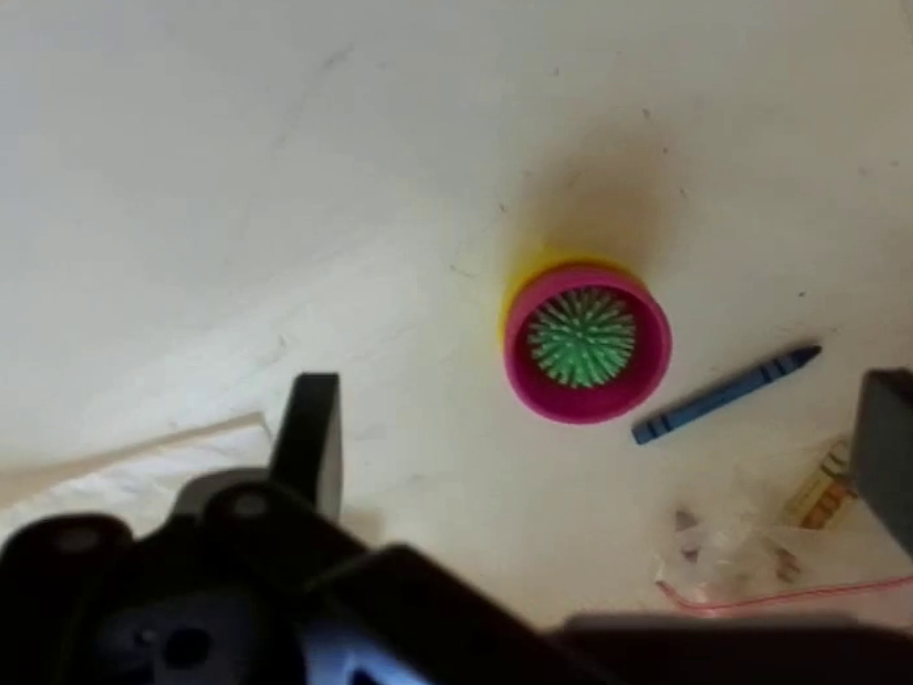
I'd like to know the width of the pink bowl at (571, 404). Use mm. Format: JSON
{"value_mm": 59}
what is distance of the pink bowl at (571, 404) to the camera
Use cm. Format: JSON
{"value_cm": 35.1}
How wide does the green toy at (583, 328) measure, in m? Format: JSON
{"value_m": 0.038}
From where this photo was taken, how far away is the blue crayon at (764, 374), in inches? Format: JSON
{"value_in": 15.9}
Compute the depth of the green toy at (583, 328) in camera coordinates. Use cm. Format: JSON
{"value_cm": 34.2}
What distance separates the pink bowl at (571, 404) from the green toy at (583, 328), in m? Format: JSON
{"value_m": 0.030}
